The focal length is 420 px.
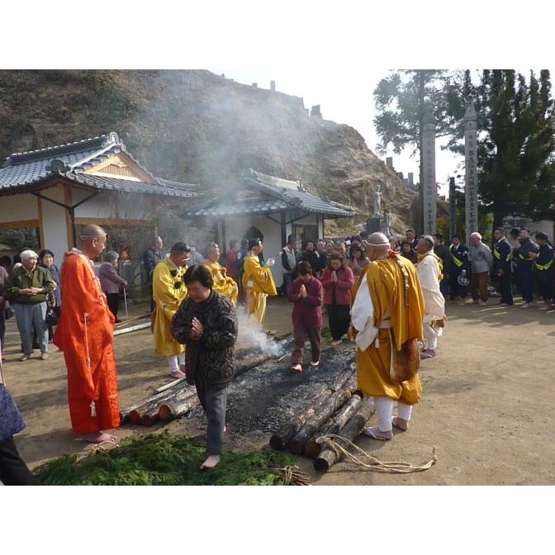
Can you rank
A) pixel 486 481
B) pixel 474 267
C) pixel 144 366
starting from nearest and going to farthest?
pixel 486 481 < pixel 144 366 < pixel 474 267

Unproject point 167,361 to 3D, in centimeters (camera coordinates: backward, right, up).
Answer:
(-658, -172, -131)

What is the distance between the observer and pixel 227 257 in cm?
1104

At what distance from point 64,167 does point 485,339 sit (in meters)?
10.6

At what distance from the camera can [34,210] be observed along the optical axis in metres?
12.3

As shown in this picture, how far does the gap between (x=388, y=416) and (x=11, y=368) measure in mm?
6015

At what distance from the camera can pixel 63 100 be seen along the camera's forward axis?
35312 mm

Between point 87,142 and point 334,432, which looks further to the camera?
point 87,142

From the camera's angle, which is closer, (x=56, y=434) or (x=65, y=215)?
(x=56, y=434)

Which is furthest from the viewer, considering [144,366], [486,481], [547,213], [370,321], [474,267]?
[547,213]

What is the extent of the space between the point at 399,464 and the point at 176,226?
16302mm

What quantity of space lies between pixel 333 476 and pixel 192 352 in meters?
1.50

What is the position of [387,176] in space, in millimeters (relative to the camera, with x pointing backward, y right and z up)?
(-47250, 12353, 11335)

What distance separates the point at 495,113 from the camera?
596 inches

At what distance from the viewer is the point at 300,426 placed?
12.6 feet

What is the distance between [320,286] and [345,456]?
9.56 ft

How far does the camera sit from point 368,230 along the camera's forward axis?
1727cm

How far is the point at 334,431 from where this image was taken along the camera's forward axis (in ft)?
12.5

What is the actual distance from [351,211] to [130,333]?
1136 centimetres

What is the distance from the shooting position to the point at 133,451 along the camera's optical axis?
365cm

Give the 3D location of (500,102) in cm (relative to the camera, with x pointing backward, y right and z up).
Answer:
(-1498, 790, 620)

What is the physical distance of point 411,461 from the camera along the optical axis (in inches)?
137
